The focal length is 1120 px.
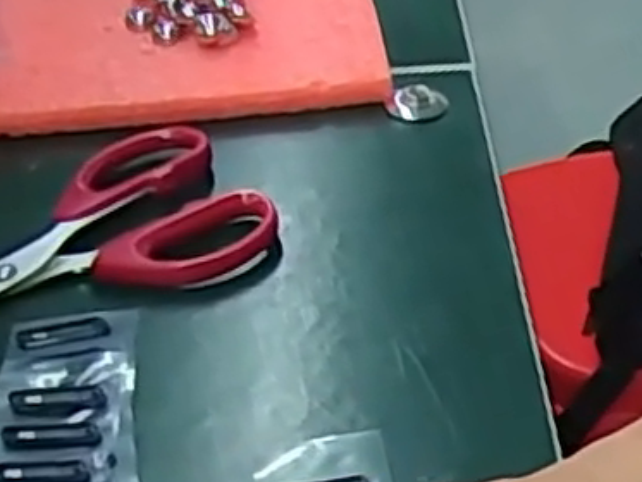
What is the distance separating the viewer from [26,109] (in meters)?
0.44

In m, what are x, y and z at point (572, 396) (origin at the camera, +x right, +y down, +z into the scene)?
(0.176, 0.109, 0.773)

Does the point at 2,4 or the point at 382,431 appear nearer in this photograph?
the point at 382,431

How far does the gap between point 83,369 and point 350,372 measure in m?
0.08

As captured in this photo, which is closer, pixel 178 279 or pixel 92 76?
pixel 178 279

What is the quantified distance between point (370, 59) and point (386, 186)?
6.6 centimetres

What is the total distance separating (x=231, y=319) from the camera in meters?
0.36

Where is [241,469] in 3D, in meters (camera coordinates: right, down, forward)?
(-0.021, 0.063, 0.314)

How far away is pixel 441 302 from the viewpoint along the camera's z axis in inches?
14.05

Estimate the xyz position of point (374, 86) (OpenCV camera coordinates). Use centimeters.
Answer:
(2.1, -6.1, 44.3)

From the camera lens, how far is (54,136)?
443 mm

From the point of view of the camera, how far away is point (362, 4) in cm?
48.2

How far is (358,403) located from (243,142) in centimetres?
15.0

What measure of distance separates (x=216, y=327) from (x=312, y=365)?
0.04 meters

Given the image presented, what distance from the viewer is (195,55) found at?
18.10 inches

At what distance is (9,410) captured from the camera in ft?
1.08

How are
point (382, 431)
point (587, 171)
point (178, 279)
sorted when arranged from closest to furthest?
point (382, 431), point (178, 279), point (587, 171)

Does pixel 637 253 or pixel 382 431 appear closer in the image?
pixel 382 431

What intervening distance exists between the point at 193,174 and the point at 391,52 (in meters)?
0.11

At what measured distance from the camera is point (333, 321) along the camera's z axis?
1.157 feet

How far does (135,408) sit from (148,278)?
5.4 cm

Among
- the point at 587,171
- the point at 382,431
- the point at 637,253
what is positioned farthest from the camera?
the point at 587,171

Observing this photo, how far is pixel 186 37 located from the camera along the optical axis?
0.47 m
